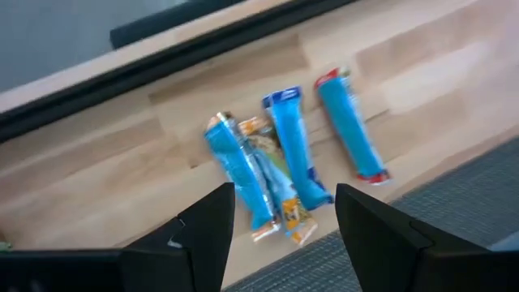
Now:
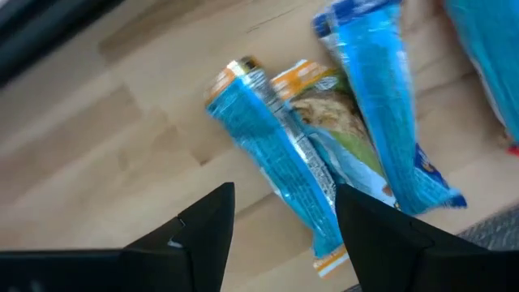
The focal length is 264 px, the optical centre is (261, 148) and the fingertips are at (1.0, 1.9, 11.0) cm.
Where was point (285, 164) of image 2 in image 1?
[241, 169]
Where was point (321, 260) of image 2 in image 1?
[257, 232]
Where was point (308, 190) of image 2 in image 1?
[252, 186]
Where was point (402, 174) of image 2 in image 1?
[302, 181]
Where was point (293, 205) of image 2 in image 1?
[243, 194]
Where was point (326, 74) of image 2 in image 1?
[266, 125]
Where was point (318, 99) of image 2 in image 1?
[260, 136]
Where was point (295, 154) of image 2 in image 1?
[246, 164]
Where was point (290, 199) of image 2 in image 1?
[241, 190]
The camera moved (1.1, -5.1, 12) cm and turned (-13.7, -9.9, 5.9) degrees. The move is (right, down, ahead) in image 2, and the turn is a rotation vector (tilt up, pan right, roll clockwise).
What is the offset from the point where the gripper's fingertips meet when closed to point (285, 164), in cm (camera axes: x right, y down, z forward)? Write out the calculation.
Match in image 1: (241, 169)
Lens distortion: small
With the camera's turn undone = (241, 169) rotated by (13.7, 9.9, -5.9) degrees = (286, 105)
Parallax in y = 105 − 164 = -59 px
Pixels from centre = 105 − 148 = -43 px
Depth = (focal length × move down − pixels from centre × move ahead) / parallax = (264 × (-5.1) − (-43) × 12) / (-59) = (-1346.4 − (-516)) / (-59) = -830.4 / (-59) = 14.1 cm
Right of the camera = (x − centre x) × depth / focal length = (285 − 261) × 14.1 / 264 = 1.3 cm
Down from the camera = (y − centre y) × depth / focal length = (164 − 148) × 14.1 / 264 = 0.9 cm
Offset = (right, down, depth) − fingertips = (1.3, 0.9, 14.1) − (1.0, 1.9, 11.0) = (0.3, -1.0, 3.1) cm
Between the fingers? no
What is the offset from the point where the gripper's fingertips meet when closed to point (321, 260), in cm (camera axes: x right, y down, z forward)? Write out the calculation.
Match in image 1: (257, 232)
Lens distortion: small
With the camera's turn undone = (257, 232) rotated by (13.7, 9.9, -5.9) degrees = (307, 165)
Parallax in y = 165 − 260 = -95 px
Pixels from centre = 165 − 148 = 17 px
Depth = (focal length × move down − pixels from centre × move ahead) / parallax = (264 × (-5.1) − 17 × 12) / (-95) = (-1346.4 − 204) / (-95) = -1550.4 / (-95) = 16.3 cm
Right of the camera = (x − centre x) × depth / focal length = (321 − 261) × 16.3 / 264 = 3.7 cm
Down from the camera = (y − centre y) × depth / focal length = (260 − 148) × 16.3 / 264 = 6.9 cm
Offset = (right, down, depth) − fingertips = (3.7, 6.9, 16.3) − (1.0, 1.9, 11.0) = (2.7, 5.0, 5.3) cm
Between the fingers? no
